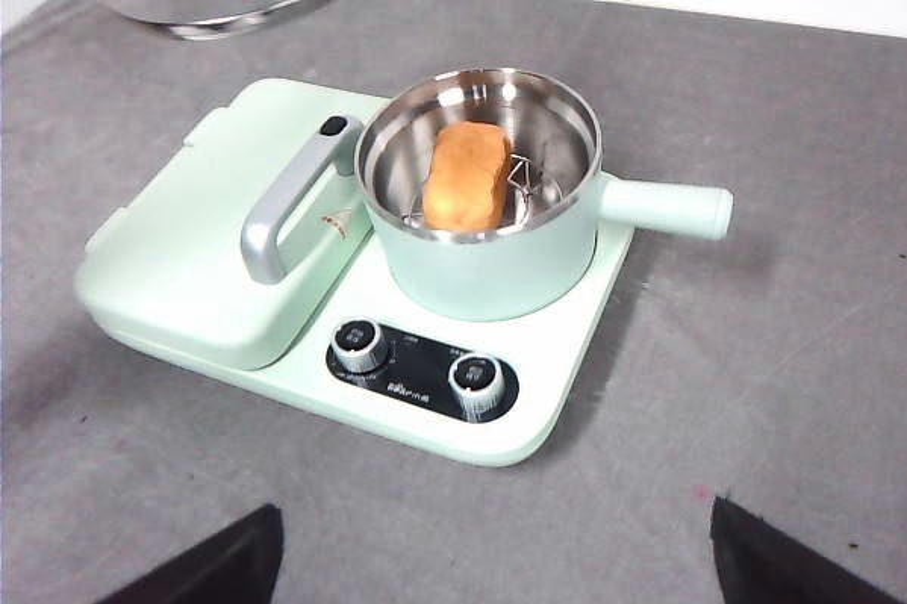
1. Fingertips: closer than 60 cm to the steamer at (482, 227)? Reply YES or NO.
YES.
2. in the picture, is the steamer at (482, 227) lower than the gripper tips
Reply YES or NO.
NO.
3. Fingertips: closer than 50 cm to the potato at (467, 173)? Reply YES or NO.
YES.
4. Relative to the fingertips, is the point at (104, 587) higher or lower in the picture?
Lower.
